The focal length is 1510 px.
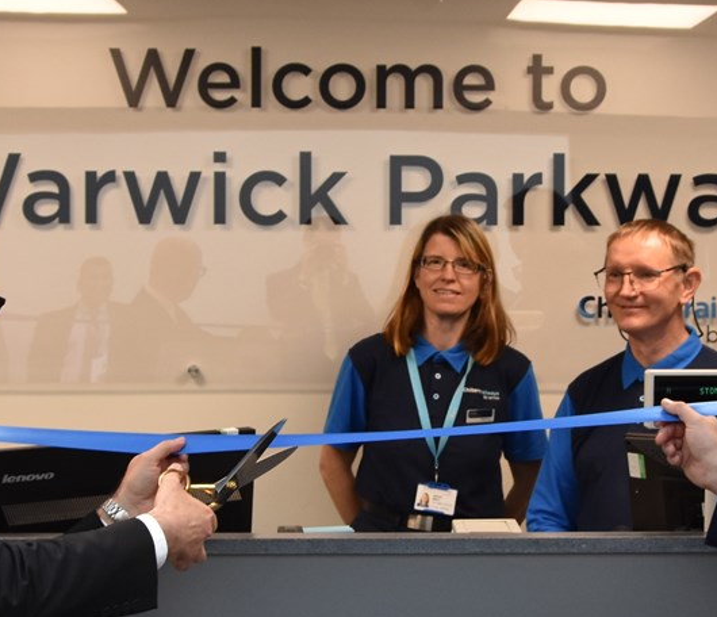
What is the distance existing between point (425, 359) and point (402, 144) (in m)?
1.05

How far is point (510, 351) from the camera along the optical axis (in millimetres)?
4534

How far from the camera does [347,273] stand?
5.27 metres

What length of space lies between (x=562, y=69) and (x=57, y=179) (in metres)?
1.79

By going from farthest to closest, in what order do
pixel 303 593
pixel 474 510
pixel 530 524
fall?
pixel 474 510 → pixel 530 524 → pixel 303 593

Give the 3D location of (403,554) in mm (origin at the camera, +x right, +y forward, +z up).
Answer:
(78, 2603, -424)

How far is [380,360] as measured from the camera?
4579 millimetres

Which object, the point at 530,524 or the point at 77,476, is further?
the point at 530,524

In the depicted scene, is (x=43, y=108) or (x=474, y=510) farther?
(x=43, y=108)

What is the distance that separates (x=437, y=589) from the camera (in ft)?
8.58

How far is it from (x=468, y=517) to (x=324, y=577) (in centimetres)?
181

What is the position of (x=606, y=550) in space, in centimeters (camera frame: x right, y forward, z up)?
(43, 261, -42)

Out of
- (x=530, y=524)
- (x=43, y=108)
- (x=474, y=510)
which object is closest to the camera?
(x=530, y=524)

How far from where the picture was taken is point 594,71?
531 centimetres

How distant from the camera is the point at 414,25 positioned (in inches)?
208

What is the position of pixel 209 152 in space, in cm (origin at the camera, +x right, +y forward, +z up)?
(-52, 526, 54)

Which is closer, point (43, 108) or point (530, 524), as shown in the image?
point (530, 524)

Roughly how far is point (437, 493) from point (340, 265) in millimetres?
1527

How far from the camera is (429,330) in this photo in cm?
453

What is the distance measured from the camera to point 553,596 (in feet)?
8.61

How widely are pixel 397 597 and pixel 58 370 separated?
9.36 ft

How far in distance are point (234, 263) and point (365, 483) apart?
115cm

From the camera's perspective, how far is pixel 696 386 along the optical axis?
2632 millimetres
